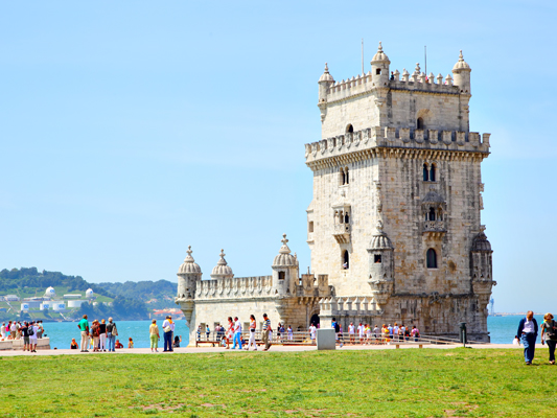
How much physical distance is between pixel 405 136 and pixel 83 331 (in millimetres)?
30561

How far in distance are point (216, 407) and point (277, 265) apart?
4395 centimetres

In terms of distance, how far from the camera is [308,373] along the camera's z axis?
38532 mm

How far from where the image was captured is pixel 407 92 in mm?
73880

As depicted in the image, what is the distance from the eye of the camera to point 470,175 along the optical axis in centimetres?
7532

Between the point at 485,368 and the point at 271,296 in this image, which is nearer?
the point at 485,368

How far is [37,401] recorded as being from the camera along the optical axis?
31.7m

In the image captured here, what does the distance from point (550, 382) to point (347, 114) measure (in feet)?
144

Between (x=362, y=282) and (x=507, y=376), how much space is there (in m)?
36.0

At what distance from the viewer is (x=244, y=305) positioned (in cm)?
7975

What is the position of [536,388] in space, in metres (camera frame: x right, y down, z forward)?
(8.67, 6.02, 33.72)

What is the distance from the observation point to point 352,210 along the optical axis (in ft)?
243

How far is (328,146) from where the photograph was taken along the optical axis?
76.6 meters

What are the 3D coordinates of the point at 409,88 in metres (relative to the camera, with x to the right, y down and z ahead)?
(9.60, -8.87, 73.82)

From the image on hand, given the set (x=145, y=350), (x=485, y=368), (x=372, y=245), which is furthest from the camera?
(x=372, y=245)

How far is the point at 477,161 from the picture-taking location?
249 feet

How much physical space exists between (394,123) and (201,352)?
29484mm

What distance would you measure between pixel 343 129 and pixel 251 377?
41.9m

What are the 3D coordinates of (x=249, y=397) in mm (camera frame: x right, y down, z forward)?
(-952, 6140, 32687)

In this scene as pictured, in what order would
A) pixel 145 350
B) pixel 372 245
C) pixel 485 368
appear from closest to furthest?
pixel 485 368 < pixel 145 350 < pixel 372 245

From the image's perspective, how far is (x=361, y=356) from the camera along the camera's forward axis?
44971 millimetres

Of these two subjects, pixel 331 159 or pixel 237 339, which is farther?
pixel 331 159
